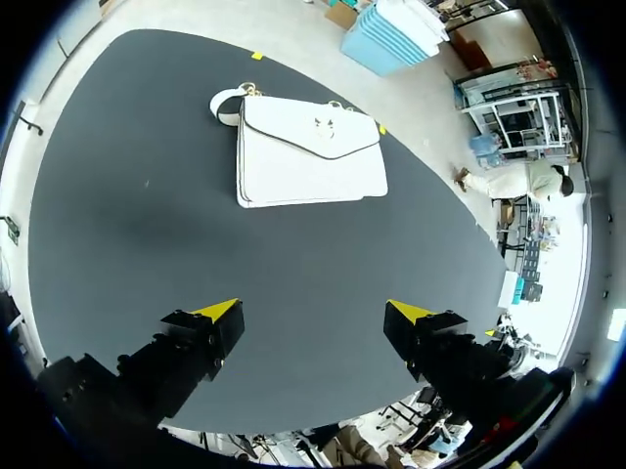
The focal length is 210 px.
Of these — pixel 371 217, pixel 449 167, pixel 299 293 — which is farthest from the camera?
pixel 449 167

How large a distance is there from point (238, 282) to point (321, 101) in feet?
1.047

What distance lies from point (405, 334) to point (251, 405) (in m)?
0.359

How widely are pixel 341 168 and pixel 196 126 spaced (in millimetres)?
208

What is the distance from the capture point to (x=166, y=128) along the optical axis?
8.04 inches

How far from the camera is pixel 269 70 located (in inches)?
10.22

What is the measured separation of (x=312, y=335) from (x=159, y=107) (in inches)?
16.91

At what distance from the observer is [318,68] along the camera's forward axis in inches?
44.84

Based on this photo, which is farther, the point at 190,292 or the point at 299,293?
the point at 299,293

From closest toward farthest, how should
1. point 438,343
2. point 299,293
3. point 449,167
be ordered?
point 438,343 < point 299,293 < point 449,167

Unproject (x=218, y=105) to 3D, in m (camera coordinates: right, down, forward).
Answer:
(-0.113, -0.154, 0.195)

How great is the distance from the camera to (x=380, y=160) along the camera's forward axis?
282 millimetres

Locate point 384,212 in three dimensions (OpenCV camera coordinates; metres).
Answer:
(0.136, -0.039, 0.372)

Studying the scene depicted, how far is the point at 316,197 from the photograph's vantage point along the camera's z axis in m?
0.231

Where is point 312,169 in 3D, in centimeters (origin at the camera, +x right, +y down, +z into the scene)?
(0.0, -7.2, 22.8)

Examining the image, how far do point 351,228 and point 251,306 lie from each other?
19.9 centimetres

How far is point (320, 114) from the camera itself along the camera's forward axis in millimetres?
233

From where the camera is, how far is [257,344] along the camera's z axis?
27.5 centimetres

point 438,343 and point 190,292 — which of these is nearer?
point 438,343

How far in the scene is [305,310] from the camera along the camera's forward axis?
0.308 m

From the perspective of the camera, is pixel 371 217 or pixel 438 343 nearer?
pixel 438 343

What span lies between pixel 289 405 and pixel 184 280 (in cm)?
31.2

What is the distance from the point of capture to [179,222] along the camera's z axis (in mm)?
225
